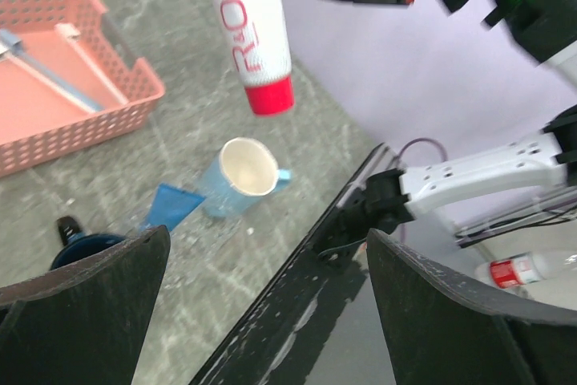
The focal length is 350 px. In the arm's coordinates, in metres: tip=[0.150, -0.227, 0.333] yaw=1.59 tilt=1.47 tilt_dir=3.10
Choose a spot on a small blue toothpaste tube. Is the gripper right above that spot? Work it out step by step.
Small blue toothpaste tube: pixel (171, 204)
Spot straight below the gripper: (125, 342)
Gap right in the image ≈ -0.006 m (measured parallel to the ground, though from here the point appears right of the landing spot)
Gap up in the image ≈ 0.110 m
Image right, in the arm's axes = (cos(yaw), sin(yaw)) = (cos(1.59), sin(1.59)) = (-0.019, 1.000)
Image up, in the arm's axes = (-sin(yaw), cos(yaw)) = (-1.000, -0.019)
Move = gap right · image right + gap up · image up = -0.006 · (-0.019, 1.000) + 0.110 · (-1.000, -0.019) = (-0.110, -0.008) m
New position = tip + move = (0.150, -0.227) + (-0.110, -0.008) = (0.040, -0.235) m
Length of the move = √((-0.110)² + (-0.008)²) = 0.110 m
Lined up (within 0.02 m)? 0.110 ≥ 0.02, so no
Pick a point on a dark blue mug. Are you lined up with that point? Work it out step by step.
Dark blue mug: pixel (82, 245)
Spot straight below the gripper: (125, 342)
Gap right in the image ≈ -0.070 m
Gap up in the image ≈ 0.068 m
Image right, in the arm's axes = (cos(yaw), sin(yaw)) = (cos(1.59), sin(1.59)) = (-0.019, 1.000)
Image up, in the arm's axes = (-sin(yaw), cos(yaw)) = (-1.000, -0.019)
Move = gap right · image right + gap up · image up = -0.070 · (-0.019, 1.000) + 0.068 · (-1.000, -0.019) = (-0.067, -0.071) m
New position = tip + move = (0.150, -0.227) + (-0.067, -0.071) = (0.083, -0.298) m
Length of the move = √((-0.067)² + (-0.071)²) = 0.098 m
Lined up (within 0.02 m)? 0.098 ≥ 0.02, so no
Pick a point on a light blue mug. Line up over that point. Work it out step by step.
Light blue mug: pixel (243, 173)
Spot straight below the gripper: (125, 342)
Gap right in the image ≈ 0.094 m
Gap up in the image ≈ 0.222 m
Image right, in the arm's axes = (cos(yaw), sin(yaw)) = (cos(1.59), sin(1.59)) = (-0.019, 1.000)
Image up, in the arm's axes = (-sin(yaw), cos(yaw)) = (-1.000, -0.019)
Move = gap right · image right + gap up · image up = 0.094 · (-0.019, 1.000) + 0.222 · (-1.000, -0.019) = (-0.224, 0.090) m
New position = tip + move = (0.150, -0.227) + (-0.224, 0.090) = (-0.074, -0.137) m
Length of the move = √((-0.224)² + 0.090²) = 0.241 m
Lined up before moving (within 0.02 m)? 0.241 ≥ 0.02, so no
